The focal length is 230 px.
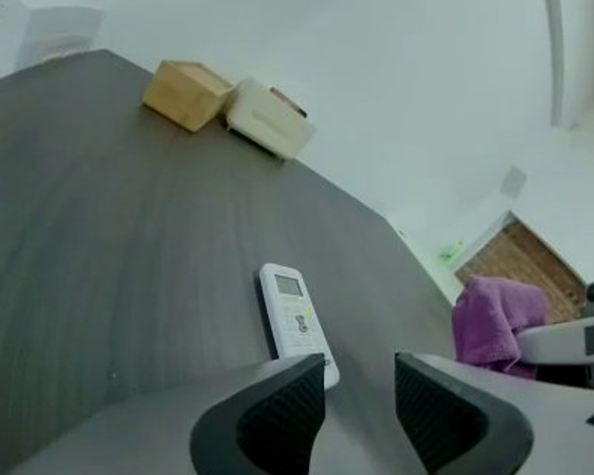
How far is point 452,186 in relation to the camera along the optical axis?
41.89 inches

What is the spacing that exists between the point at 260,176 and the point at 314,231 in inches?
6.14

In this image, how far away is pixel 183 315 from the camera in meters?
0.17

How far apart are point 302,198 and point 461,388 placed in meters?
0.48

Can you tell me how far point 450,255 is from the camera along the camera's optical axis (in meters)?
1.45

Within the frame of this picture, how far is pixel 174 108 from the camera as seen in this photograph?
1.202 ft

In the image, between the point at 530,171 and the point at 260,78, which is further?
the point at 530,171

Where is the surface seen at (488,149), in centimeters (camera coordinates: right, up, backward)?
(103.1, 52.5, -92.9)

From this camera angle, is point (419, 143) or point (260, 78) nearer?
point (260, 78)

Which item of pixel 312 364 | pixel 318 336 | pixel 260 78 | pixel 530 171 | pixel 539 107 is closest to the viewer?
pixel 312 364

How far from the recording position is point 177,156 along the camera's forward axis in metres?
0.32

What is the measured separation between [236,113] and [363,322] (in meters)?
0.51

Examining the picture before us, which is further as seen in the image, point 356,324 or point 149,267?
point 356,324

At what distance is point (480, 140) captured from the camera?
2.873 ft

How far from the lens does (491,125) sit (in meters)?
0.82

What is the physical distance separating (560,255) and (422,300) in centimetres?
147.6

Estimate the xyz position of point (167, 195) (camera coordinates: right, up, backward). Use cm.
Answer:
(-14.5, 4.6, -24.9)

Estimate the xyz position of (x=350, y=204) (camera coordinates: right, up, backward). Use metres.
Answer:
(0.185, 0.119, -0.782)

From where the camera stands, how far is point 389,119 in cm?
72.2

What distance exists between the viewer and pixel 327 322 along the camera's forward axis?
0.823 feet

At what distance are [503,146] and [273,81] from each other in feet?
4.36

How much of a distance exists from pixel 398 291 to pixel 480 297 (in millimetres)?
380

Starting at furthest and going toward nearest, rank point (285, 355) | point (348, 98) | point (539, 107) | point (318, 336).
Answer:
point (539, 107) > point (348, 98) > point (318, 336) > point (285, 355)
